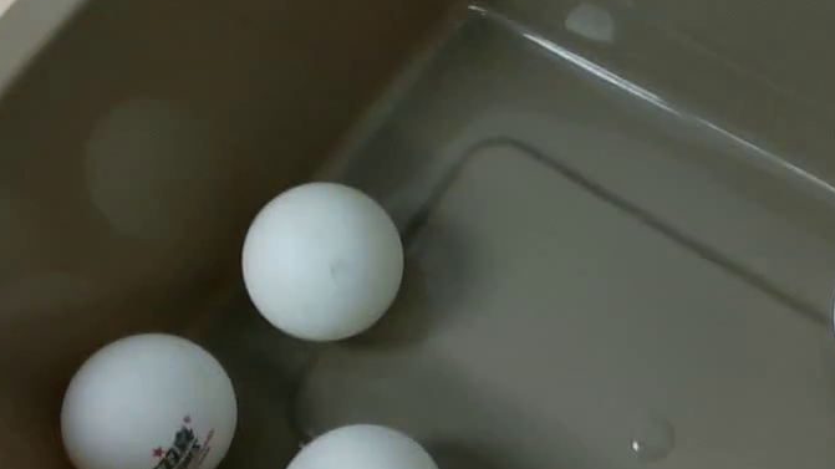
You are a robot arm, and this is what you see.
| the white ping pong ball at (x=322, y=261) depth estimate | 27 cm |
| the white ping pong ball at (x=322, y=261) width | 4 cm |
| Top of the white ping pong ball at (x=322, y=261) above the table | 4 cm |
